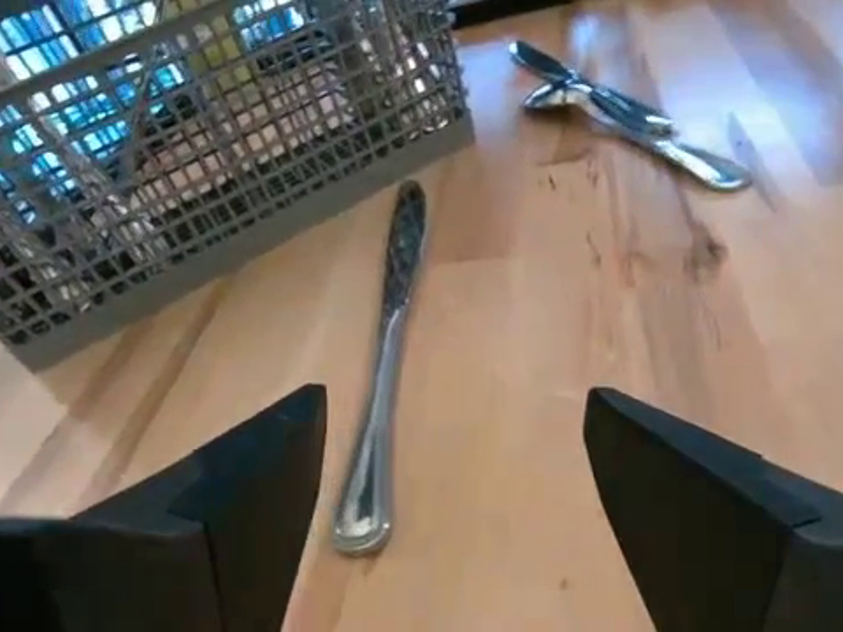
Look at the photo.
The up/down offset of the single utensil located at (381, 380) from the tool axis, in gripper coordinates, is 0.050 m down.
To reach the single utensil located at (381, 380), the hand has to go left.
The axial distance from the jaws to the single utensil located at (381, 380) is 0.122 m.
